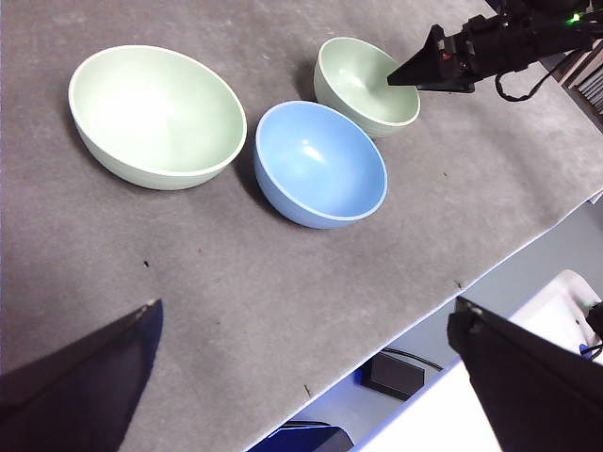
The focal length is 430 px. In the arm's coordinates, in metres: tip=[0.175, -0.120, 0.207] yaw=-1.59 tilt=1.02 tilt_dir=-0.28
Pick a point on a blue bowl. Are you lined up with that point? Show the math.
Blue bowl: pixel (321, 173)
Where the gripper would land, going straight down: (188, 428)
Error right in the picture: about 0.098 m
Error up in the picture: about 0.254 m
Picture right, in the arm's axes = (cos(yaw), sin(yaw)) = (cos(-1.59), sin(-1.59)) = (-0.019, -1.000)
Picture up, in the arm's axes = (-sin(yaw), cos(yaw)) = (1.000, -0.019)
Move = error right * picture right + error up * picture up = 0.098 * (-0.019, -1.000) + 0.254 * (1.000, -0.019) = (0.252, -0.103) m
New position = tip + move = (0.175, -0.120) + (0.252, -0.103) = (0.427, -0.223) m
Length of the move = sqrt(0.252^2 + (-0.103)^2) = 0.272 m
Lined up (within 0.02 m)? 0.272 >= 0.02, so no
